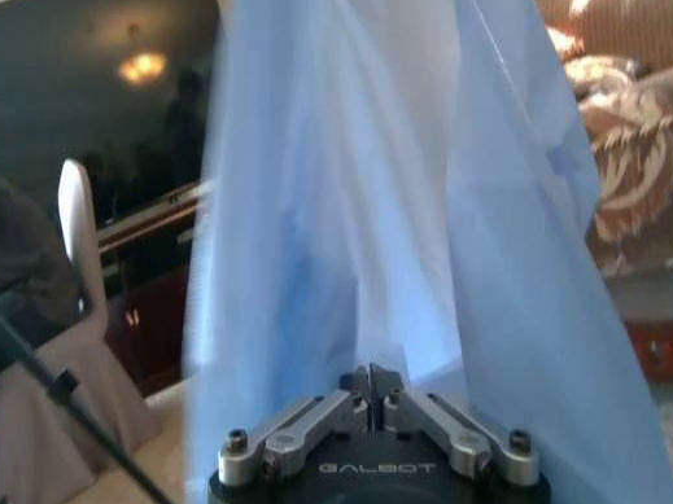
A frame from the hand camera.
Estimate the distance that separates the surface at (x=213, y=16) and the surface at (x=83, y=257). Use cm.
149.0 cm

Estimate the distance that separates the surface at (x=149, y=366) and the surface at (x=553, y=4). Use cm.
221.0 cm

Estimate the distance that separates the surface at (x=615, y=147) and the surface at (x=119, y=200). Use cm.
239.5 cm

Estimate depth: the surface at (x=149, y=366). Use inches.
88.0 in

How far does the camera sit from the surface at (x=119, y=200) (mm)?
2380 mm

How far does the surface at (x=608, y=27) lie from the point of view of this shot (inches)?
52.0 in

